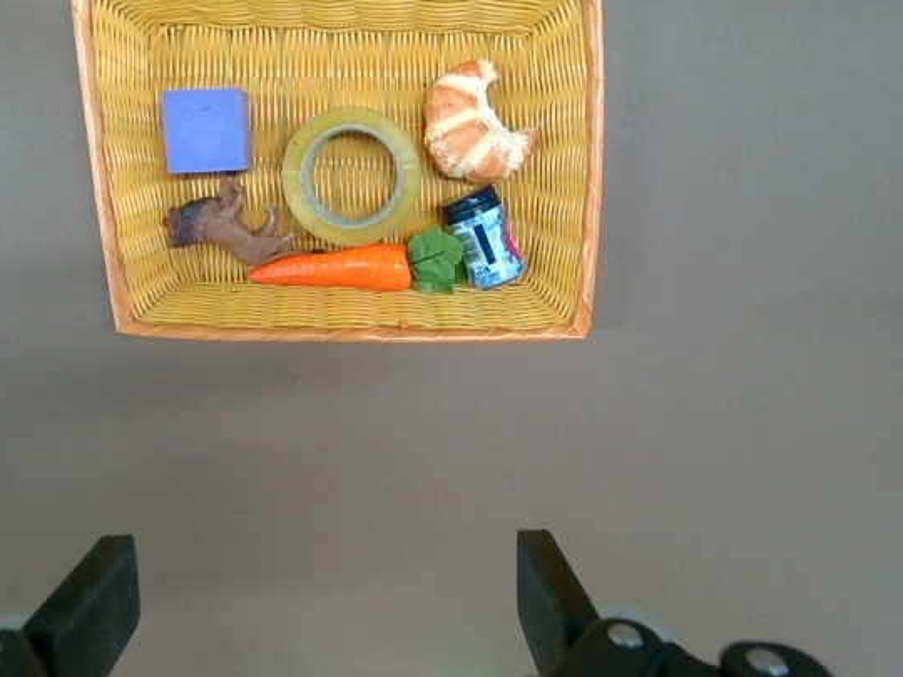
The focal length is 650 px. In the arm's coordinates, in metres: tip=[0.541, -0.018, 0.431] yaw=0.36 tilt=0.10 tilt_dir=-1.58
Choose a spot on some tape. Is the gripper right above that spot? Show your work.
Tape: at (340, 229)
Where the gripper would land: (371, 278)
Error right in the image ~ -0.026 m
Error up in the image ~ 0.042 m
Image right, in the arm's axes = (cos(yaw), sin(yaw)) = (cos(0.36), sin(0.36)) = (0.936, 0.352)
Image up, in the arm's axes = (-sin(yaw), cos(yaw)) = (-0.352, 0.936)
Move = error right * image right + error up * image up = -0.026 * (0.936, 0.352) + 0.042 * (-0.352, 0.936) = (-0.039, 0.030) m
Goal = tip + move = (0.541, -0.018) + (-0.039, 0.030) = (0.502, 0.012) m
Length of the move = sqrt((-0.039)**2 + 0.030**2) = 0.049 m
Lined up (within 0.02 m)? 0.049 >= 0.02, so no
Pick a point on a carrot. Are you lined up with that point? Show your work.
Carrot: at (377, 266)
Where the gripper would land: (371, 278)
Error right in the image ~ 0.004 m
Error up in the image ~ 0.010 m
Image right, in the arm's axes = (cos(yaw), sin(yaw)) = (cos(0.36), sin(0.36)) = (0.936, 0.352)
Image up, in the arm's axes = (-sin(yaw), cos(yaw)) = (-0.352, 0.936)
Move = error right * image right + error up * image up = 0.004 * (0.936, 0.352) + 0.010 * (-0.352, 0.936) = (0.000, 0.011) m
Goal = tip + move = (0.541, -0.018) + (0.000, 0.011) = (0.541, -0.007) m
Length of the move = sqrt(0.000**2 + 0.011**2) = 0.011 m
Lined up (within 0.02 m)? 0.011 < 0.02, so yes
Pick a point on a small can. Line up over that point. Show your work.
Small can: at (477, 221)
Where the gripper would land: (371, 278)
Error right in the image ~ 0.087 m
Error up in the image ~ 0.049 m
Image right, in the arm's axes = (cos(yaw), sin(yaw)) = (cos(0.36), sin(0.36)) = (0.936, 0.352)
Image up, in the arm's axes = (-sin(yaw), cos(yaw)) = (-0.352, 0.936)
Move = error right * image right + error up * image up = 0.087 * (0.936, 0.352) + 0.049 * (-0.352, 0.936) = (0.064, 0.076) m
Goal = tip + move = (0.541, -0.018) + (0.064, 0.076) = (0.605, 0.058) m
Length of the move = sqrt(0.064**2 + 0.076**2) = 0.099 m
Lined up before the move (within 0.02 m)? 0.099 >= 0.02, so no
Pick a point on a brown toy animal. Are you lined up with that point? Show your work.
Brown toy animal: at (209, 219)
Where the gripper would land: (371, 278)
Error right in the image ~ -0.137 m
Error up in the image ~ 0.051 m
Image right, in the arm's axes = (cos(yaw), sin(yaw)) = (cos(0.36), sin(0.36)) = (0.936, 0.352)
Image up, in the arm's axes = (-sin(yaw), cos(yaw)) = (-0.352, 0.936)
Move = error right * image right + error up * image up = -0.137 * (0.936, 0.352) + 0.051 * (-0.352, 0.936) = (-0.146, 0.000) m
Goal = tip + move = (0.541, -0.018) + (-0.146, 0.000) = (0.395, -0.018) m
Length of the move = sqrt((-0.146)**2 + 0.000**2) = 0.146 m
Lined up (within 0.02 m)? 0.146 >= 0.02, so no
